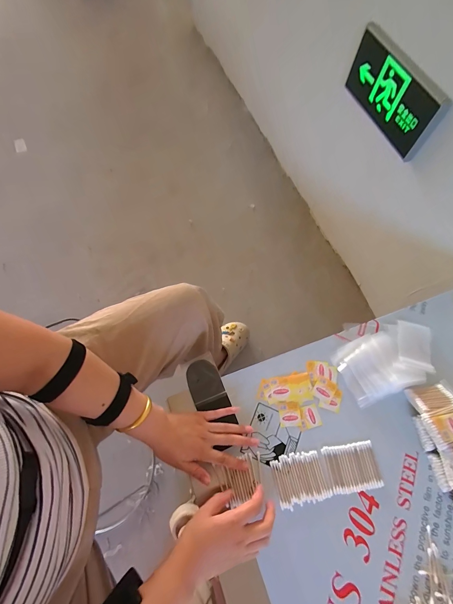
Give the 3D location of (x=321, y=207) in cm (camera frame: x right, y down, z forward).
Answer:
(41.4, -41.1, 126.2)

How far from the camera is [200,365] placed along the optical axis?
552 millimetres

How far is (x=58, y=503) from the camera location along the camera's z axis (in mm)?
309

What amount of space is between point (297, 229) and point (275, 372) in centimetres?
86.8

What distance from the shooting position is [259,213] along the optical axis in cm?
127.0

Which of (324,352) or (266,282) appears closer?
(324,352)

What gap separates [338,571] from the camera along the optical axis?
412mm

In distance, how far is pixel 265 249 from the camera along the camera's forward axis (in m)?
1.271

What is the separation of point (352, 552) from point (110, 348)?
1.654ft

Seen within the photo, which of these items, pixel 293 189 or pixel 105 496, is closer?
pixel 105 496

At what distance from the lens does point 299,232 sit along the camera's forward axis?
124.8cm

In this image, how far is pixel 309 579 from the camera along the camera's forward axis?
0.419 metres

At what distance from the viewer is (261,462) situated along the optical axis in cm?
47.7

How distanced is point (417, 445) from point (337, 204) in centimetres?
98.4

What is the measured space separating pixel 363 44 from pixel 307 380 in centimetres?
83.8

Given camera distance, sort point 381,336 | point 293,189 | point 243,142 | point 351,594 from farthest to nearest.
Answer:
1. point 243,142
2. point 293,189
3. point 381,336
4. point 351,594

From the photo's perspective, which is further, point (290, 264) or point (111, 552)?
point (290, 264)

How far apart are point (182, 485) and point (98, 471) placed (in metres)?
0.550

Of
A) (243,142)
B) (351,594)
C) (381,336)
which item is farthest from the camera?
(243,142)

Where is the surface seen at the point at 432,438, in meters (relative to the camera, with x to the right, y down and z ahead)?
(0.341, 0.226, 0.454)

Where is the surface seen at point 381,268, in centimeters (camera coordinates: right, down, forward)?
(55.5, -11.7, 101.9)

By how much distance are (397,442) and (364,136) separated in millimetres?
1135

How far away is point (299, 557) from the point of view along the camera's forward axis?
442mm
